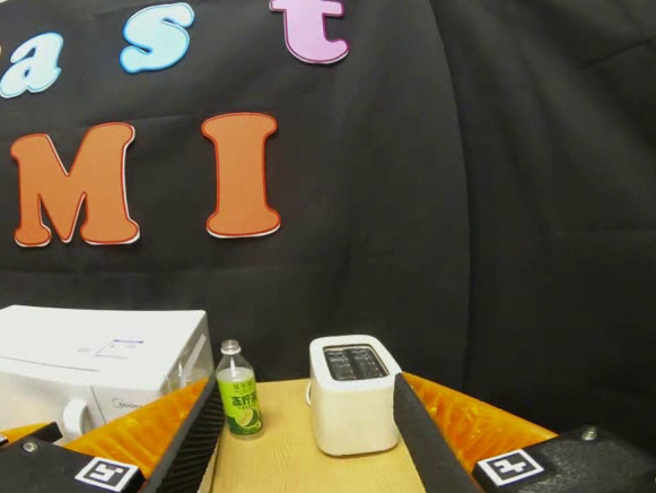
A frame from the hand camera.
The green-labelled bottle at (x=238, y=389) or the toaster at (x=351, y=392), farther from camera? The green-labelled bottle.
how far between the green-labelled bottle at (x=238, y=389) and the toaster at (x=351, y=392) 7.6 in.
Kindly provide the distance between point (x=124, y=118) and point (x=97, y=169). 5.9 in.
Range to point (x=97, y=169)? 27.4 in.
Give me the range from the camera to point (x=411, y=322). 34.3 in.
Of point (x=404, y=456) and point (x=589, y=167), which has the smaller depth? Point (x=404, y=456).
